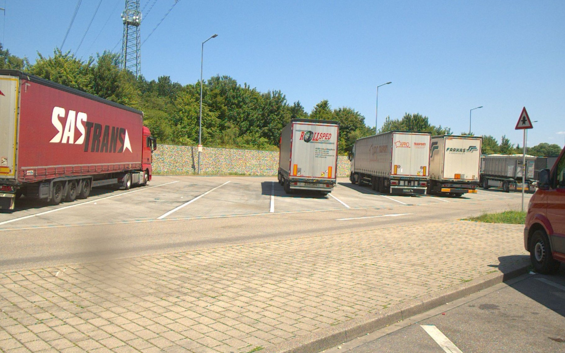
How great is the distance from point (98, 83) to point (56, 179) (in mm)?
28818

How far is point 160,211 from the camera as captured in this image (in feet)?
57.0

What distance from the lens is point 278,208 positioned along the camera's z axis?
20303 millimetres

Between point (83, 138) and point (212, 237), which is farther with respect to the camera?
point (83, 138)

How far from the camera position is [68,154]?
1818 cm

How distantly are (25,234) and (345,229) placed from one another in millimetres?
7676

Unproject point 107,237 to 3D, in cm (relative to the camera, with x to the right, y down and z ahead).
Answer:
(-386, 127, 1105)

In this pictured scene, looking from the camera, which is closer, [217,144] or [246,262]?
[246,262]

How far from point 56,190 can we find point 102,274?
12.5m

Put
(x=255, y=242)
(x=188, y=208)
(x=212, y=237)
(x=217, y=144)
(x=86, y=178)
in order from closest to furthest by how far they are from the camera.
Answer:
(x=255, y=242) → (x=212, y=237) → (x=188, y=208) → (x=86, y=178) → (x=217, y=144)

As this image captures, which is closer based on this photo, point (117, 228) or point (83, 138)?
point (117, 228)

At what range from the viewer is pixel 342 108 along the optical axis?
73.6 m

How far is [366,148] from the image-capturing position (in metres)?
40.5

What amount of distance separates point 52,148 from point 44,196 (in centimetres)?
157

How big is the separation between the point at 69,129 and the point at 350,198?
1521cm

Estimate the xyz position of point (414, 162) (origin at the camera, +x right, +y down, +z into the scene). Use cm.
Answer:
(846, -87, 3211)

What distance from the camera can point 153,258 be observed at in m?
7.59

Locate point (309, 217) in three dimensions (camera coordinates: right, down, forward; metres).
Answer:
(0.91, 1.31, 16.72)

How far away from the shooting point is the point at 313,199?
1033 inches

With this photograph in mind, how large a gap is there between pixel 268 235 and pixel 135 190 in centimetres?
1602

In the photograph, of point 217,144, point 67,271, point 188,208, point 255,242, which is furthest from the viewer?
point 217,144

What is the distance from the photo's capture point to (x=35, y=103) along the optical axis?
14993 mm

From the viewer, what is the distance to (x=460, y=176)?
3297cm
